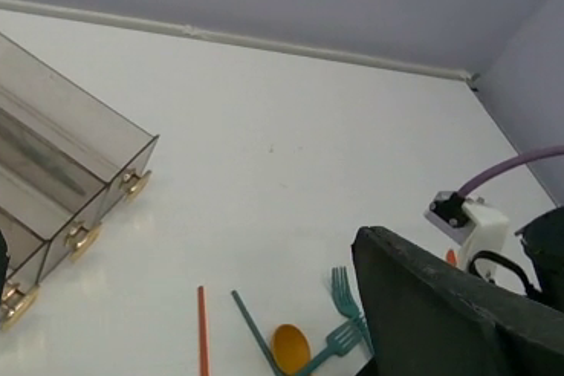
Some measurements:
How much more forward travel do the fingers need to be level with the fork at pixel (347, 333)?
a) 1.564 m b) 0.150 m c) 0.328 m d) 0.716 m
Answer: b
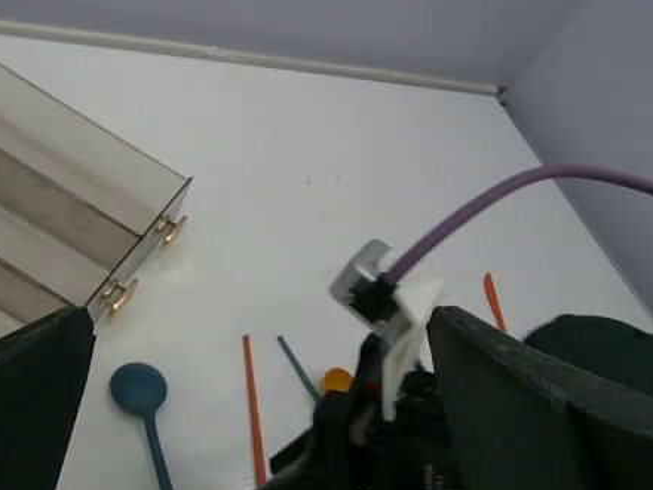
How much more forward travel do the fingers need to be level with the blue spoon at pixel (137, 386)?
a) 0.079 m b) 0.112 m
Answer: b
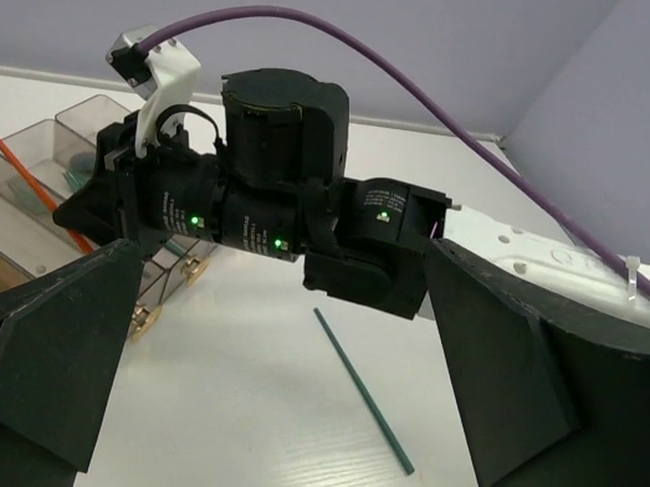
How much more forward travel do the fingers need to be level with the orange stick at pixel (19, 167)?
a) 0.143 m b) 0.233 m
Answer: b
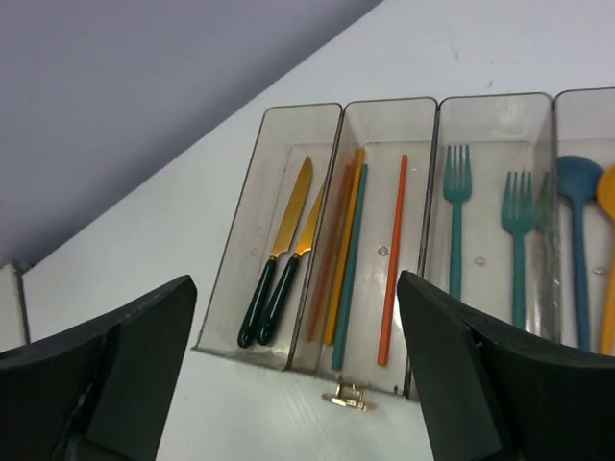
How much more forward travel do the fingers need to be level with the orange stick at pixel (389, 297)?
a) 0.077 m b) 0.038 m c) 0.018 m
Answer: a
